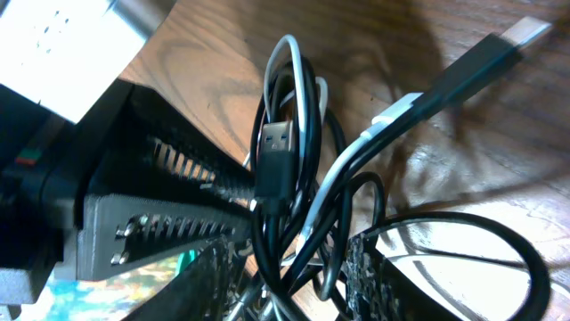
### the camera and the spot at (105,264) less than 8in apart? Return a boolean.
true

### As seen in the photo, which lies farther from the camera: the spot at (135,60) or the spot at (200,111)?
spot at (135,60)

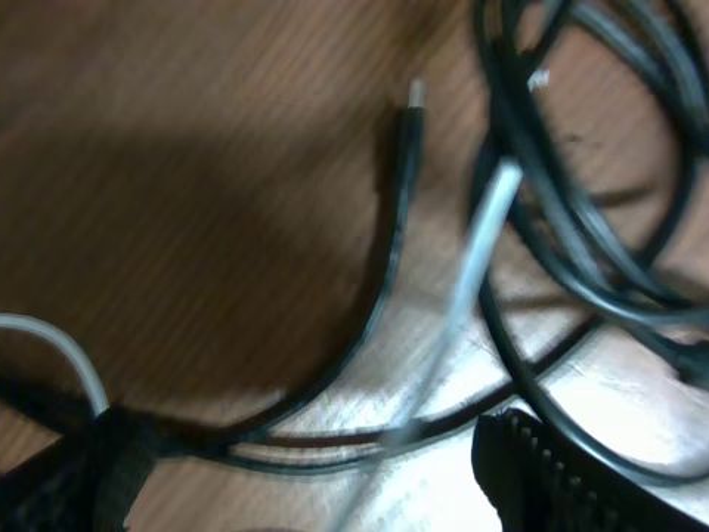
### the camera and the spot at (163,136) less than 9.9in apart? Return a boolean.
true

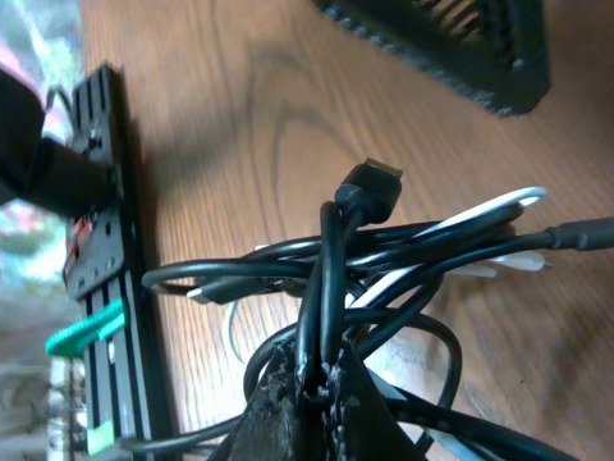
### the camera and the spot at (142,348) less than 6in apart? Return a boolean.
false

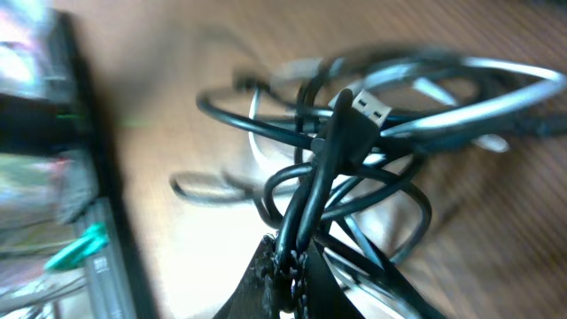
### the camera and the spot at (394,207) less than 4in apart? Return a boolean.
false

